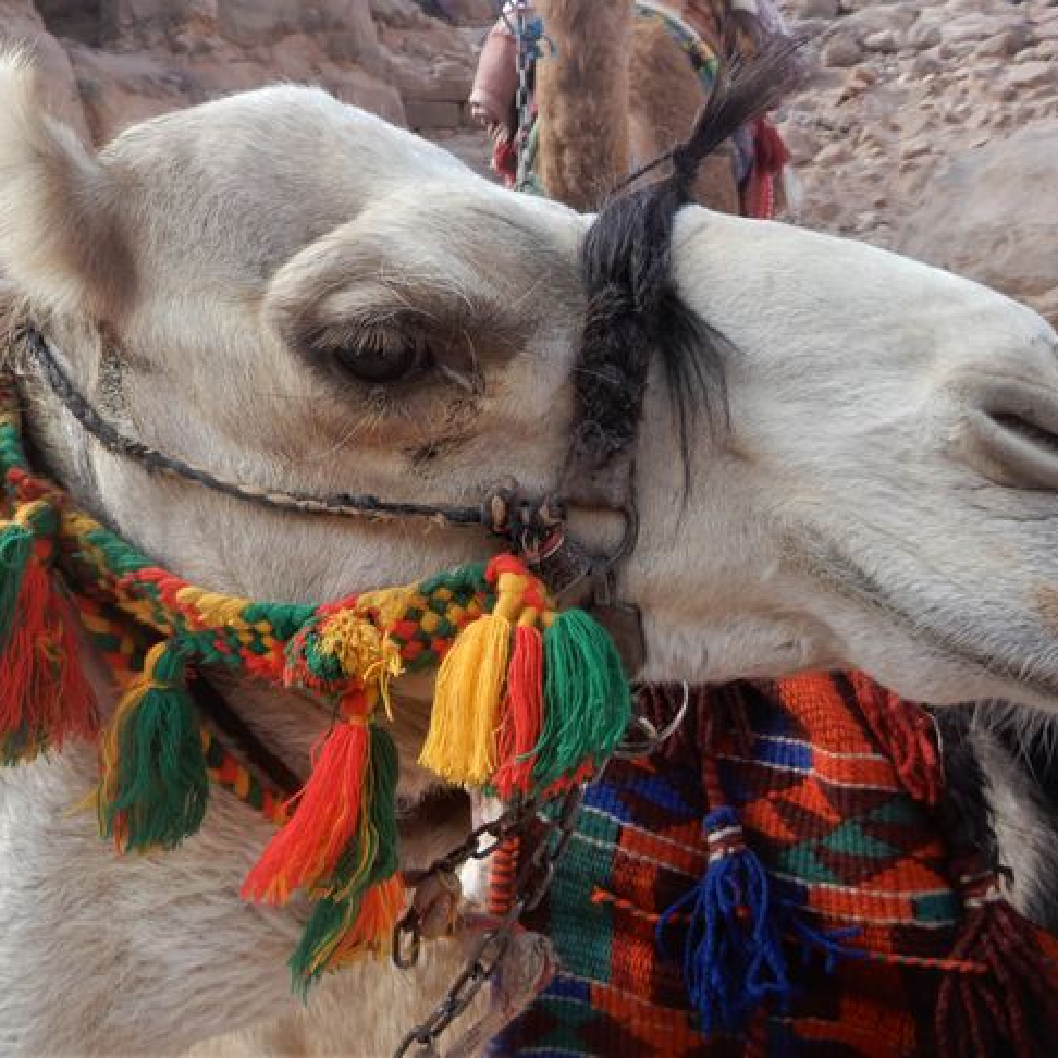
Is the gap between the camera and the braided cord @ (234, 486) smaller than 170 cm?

Yes

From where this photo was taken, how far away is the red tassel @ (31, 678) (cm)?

75.8 cm

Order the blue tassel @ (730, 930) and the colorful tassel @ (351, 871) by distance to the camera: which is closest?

The colorful tassel

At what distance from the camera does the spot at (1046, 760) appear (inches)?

36.0 in

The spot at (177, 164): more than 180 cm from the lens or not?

No

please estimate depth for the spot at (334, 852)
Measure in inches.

29.5 in

